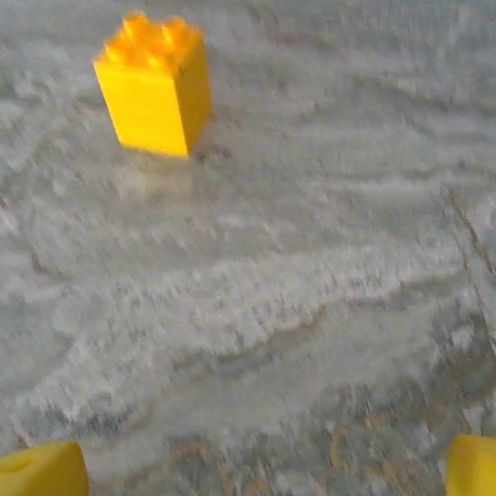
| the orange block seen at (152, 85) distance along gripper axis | 12.0 centimeters |
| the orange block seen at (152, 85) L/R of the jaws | Left |
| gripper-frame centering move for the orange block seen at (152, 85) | Left by 4.1 centimeters, up by 6.2 centimeters |
